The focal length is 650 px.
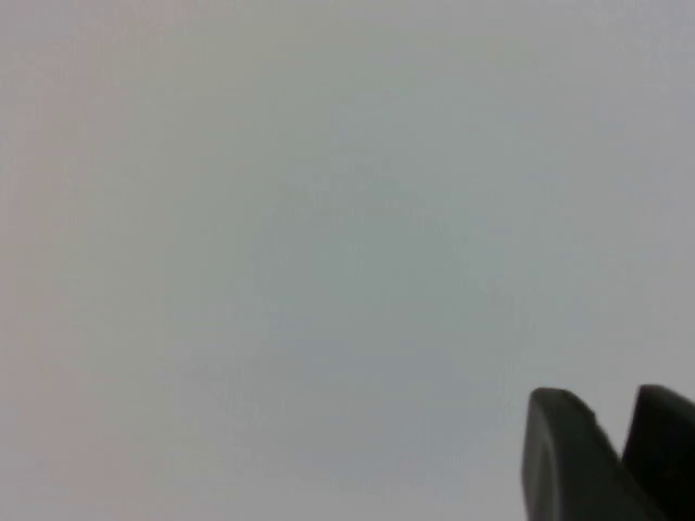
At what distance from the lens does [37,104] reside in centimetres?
32.3

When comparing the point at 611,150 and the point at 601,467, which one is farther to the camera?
the point at 611,150

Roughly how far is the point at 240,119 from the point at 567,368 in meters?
0.209

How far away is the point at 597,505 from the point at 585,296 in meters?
0.278

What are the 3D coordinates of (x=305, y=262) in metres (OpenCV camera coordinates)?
(-0.019, -0.004, 0.333)

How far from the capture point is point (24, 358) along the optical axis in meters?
0.334

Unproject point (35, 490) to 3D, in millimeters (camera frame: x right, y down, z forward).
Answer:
(-158, 114, 340)

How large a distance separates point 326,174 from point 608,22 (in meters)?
0.158

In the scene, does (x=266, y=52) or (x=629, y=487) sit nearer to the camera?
(x=629, y=487)

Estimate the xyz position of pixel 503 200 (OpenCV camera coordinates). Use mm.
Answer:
(81, -35, 331)

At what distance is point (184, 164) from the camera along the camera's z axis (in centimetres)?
32.8

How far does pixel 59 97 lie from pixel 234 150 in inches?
3.46

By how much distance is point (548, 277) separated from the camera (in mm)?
335

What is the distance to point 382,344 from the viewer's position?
0.336m

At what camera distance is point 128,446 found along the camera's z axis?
33.8 centimetres

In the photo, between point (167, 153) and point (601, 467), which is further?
point (167, 153)

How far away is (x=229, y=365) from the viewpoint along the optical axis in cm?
33.4

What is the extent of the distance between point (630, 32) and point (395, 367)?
0.669 ft

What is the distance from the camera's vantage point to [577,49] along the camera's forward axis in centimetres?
32.7

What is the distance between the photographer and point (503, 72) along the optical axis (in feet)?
1.073

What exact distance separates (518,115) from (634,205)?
0.244ft
